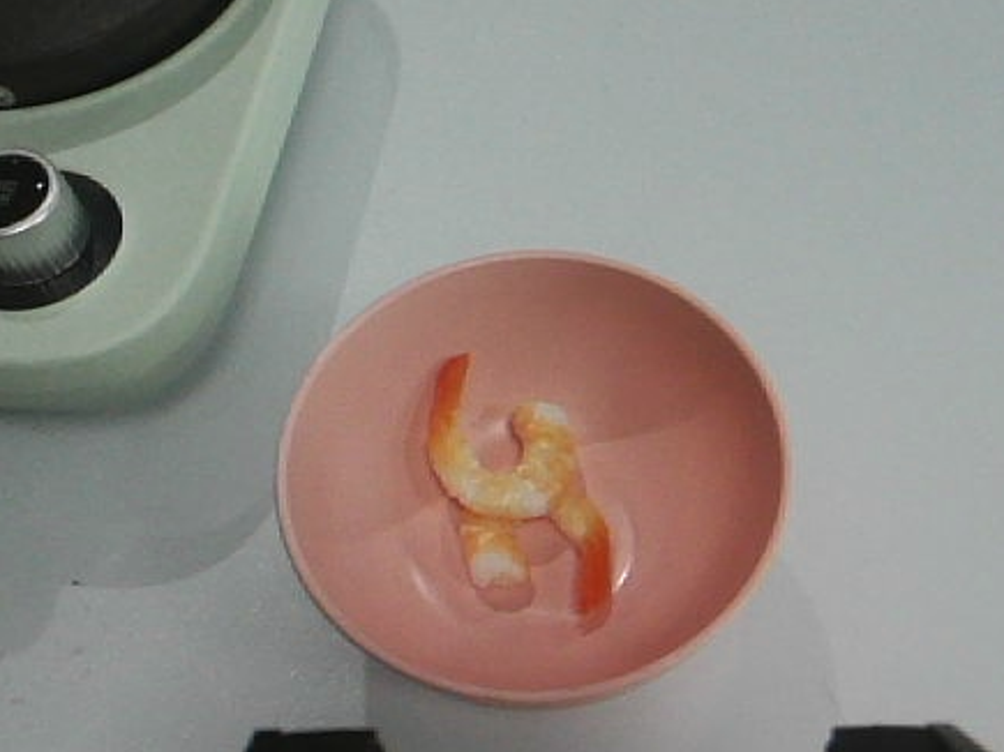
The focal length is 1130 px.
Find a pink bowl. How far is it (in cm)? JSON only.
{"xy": [665, 395], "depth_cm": 33.8}
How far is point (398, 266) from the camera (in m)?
0.403
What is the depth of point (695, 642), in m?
0.272
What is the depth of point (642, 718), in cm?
32.8
